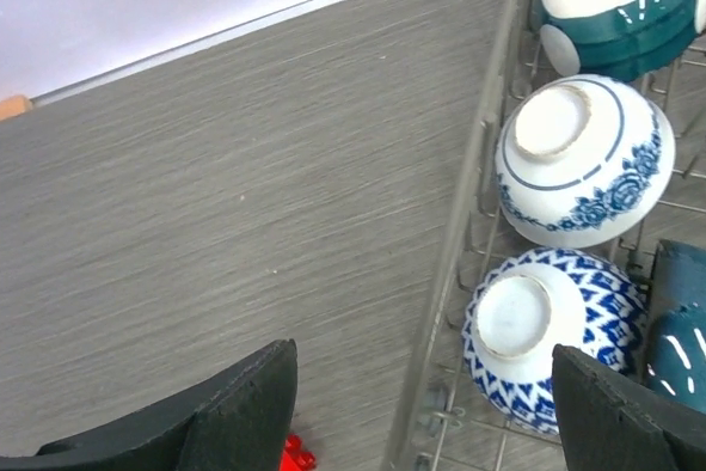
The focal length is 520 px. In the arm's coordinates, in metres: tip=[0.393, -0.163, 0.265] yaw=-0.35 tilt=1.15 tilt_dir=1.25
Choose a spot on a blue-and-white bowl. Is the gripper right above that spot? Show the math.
Blue-and-white bowl: pixel (556, 299)
Where the gripper would land: (449, 401)
Offset right in the picture ≈ 0.061 m
Offset up in the picture ≈ 0.047 m
Picture right, in the arm's axes = (cos(yaw), sin(yaw)) = (cos(-0.35), sin(-0.35)) = (0.939, -0.343)
Picture up, in the arm's axes = (-sin(yaw), cos(yaw)) = (0.343, 0.939)
Move = offset right · picture right + offset up · picture up = 0.061 · (0.939, -0.343) + 0.047 · (0.343, 0.939) = (0.073, 0.023) m
Target = tip + move = (0.393, -0.163) + (0.073, 0.023) = (0.466, -0.140) m
Distance to move = √(0.073² + 0.023²) = 0.077 m
Lined up (within 0.02 m)? 0.077 ≥ 0.02, so no
